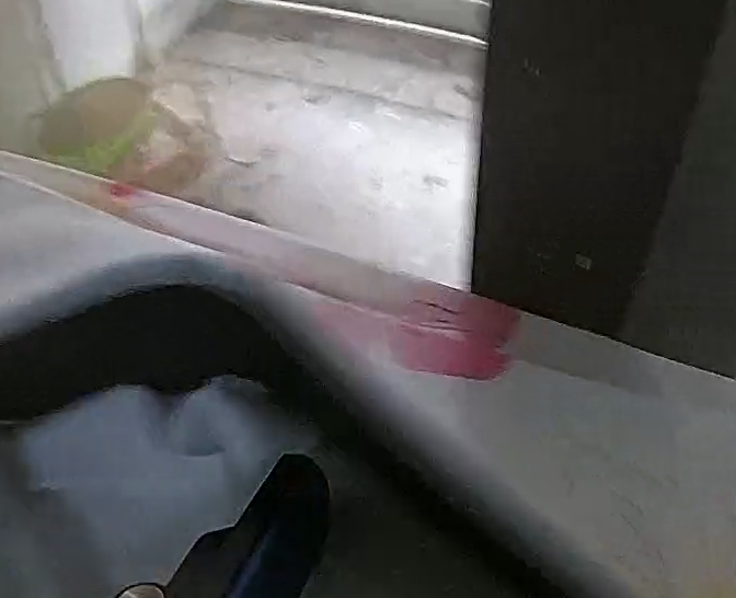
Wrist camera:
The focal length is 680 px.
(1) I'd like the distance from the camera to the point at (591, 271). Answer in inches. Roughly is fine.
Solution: 9
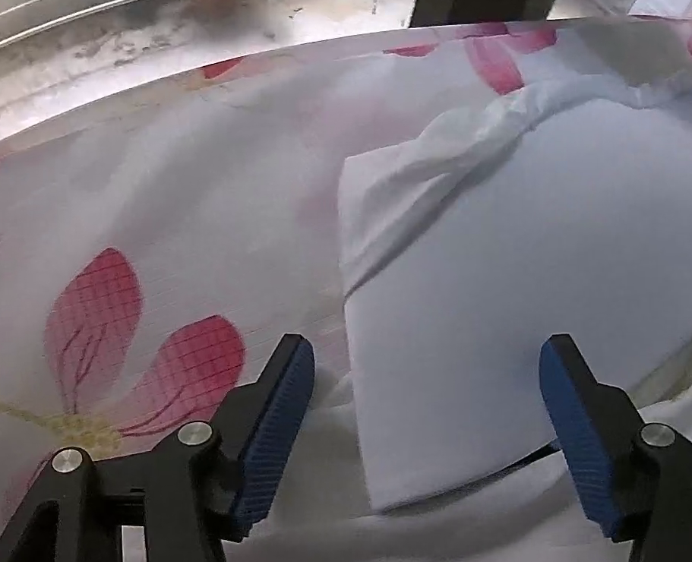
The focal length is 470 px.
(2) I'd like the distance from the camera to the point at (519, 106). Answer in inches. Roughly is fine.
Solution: 6
